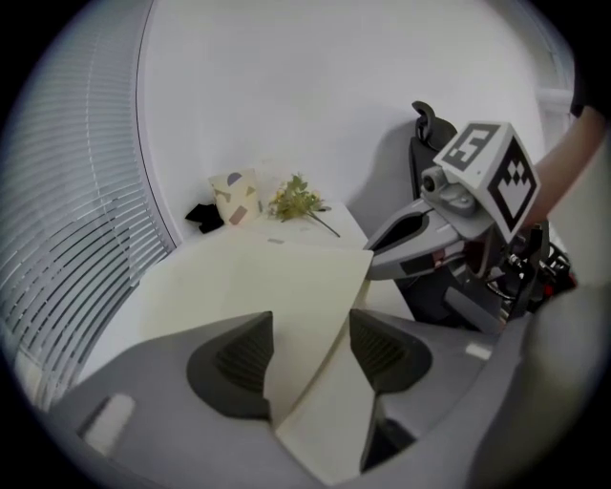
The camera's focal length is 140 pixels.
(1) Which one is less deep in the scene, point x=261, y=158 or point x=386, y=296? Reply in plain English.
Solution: Between point x=261, y=158 and point x=386, y=296, the lens is nearest to point x=386, y=296.
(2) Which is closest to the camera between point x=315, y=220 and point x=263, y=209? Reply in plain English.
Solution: Of point x=315, y=220 and point x=263, y=209, the camera is closer to point x=315, y=220.
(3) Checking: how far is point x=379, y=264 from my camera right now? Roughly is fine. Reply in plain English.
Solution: From the viewpoint of this photo, point x=379, y=264 is 13 centimeters away.
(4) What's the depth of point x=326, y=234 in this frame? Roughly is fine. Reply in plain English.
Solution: In this image, the depth of point x=326, y=234 is roughly 38 centimeters.
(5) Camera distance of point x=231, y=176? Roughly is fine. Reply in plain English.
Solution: Seen from the camera, point x=231, y=176 lies at a depth of 41 centimeters.
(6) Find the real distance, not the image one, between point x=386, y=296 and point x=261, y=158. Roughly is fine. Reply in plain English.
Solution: The segment joining point x=386, y=296 and point x=261, y=158 has a length of 62 centimeters.
